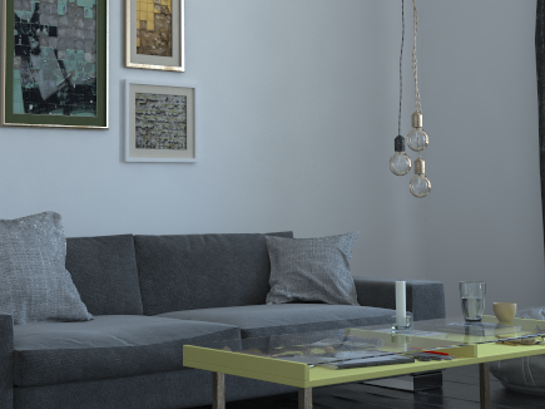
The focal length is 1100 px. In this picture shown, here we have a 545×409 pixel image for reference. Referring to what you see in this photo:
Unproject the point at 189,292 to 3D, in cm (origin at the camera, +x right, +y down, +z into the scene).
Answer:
(-38, 40, 512)

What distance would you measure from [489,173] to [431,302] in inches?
57.4

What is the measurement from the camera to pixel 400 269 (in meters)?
6.60

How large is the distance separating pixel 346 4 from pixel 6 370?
11.0ft

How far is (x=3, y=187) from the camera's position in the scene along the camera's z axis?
16.5 feet

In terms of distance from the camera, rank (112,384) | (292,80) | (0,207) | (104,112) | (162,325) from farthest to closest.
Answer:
(292,80) → (104,112) → (0,207) → (162,325) → (112,384)

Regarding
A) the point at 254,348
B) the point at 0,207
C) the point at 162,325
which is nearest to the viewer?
the point at 162,325

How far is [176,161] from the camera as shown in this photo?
18.3ft

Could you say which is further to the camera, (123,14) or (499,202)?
(499,202)

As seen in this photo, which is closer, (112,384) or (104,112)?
(112,384)

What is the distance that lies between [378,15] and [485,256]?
154 cm

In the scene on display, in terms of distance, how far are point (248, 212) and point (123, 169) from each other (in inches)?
31.4

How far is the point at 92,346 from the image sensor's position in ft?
13.1

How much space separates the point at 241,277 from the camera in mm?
5307

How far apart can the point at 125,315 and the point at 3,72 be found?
1.27m

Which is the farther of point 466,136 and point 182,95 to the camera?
point 466,136

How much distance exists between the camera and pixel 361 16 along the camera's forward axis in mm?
6432

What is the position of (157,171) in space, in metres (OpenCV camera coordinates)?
(-0.58, -0.17, 5.55)

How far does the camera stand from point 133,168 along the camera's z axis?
215 inches

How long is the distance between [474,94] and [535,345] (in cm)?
285

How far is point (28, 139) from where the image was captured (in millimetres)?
5114

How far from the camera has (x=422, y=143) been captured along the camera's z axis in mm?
3671

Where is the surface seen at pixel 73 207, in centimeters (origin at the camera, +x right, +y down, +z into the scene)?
(-94, 1, 526)
